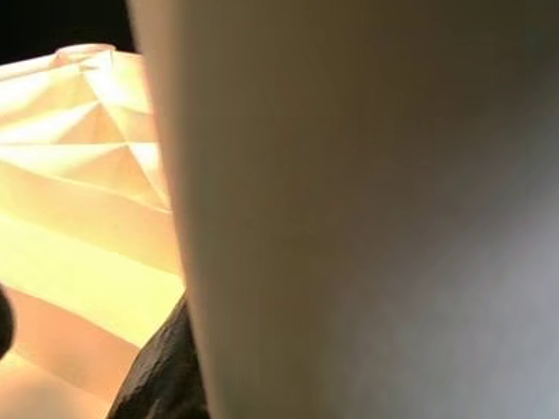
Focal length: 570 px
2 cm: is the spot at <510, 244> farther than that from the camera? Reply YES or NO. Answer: YES
